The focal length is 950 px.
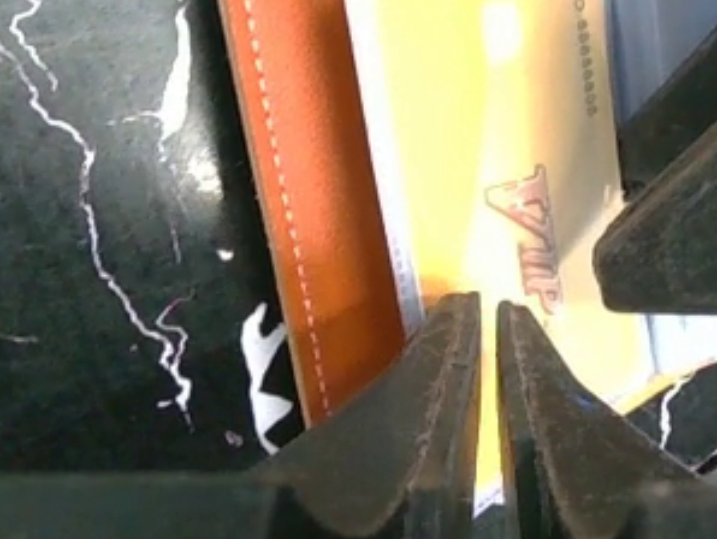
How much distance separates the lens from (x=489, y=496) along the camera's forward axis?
18.6 cm

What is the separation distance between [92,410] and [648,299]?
89mm

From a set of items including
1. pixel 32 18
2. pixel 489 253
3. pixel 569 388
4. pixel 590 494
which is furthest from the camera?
pixel 489 253

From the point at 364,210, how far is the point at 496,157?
0.024m

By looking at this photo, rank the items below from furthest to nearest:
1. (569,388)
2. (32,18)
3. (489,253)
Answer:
1. (489,253)
2. (32,18)
3. (569,388)

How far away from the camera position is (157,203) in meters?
0.152

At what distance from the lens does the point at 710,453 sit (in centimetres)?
21.8

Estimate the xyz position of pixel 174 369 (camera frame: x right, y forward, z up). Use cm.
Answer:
(-2.9, 16.0, -1.6)

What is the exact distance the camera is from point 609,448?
0.086 meters

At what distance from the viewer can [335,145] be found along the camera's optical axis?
0.508ft

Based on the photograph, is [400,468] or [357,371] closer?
[400,468]

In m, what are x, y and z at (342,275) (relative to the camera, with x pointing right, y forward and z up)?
(-0.002, 0.161, -0.001)

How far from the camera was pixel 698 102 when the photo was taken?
0.166 metres

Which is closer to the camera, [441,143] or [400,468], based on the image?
[400,468]

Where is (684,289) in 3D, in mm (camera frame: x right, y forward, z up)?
(51, 144, -3)

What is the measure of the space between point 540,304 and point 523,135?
0.031 metres

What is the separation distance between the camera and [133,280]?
0.504 feet

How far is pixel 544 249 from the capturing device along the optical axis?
168mm

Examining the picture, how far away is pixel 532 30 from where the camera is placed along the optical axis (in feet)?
0.519

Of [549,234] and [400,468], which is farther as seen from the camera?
[549,234]

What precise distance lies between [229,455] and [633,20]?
0.348ft

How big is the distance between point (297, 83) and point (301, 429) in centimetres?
6.1
